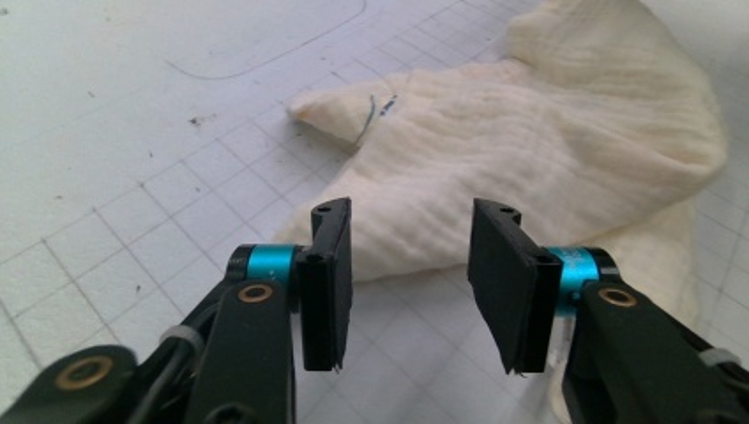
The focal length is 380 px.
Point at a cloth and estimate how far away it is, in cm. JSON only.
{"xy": [530, 140], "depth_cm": 17.5}
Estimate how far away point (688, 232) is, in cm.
17.6
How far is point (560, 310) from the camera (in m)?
0.075
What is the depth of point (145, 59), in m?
0.215
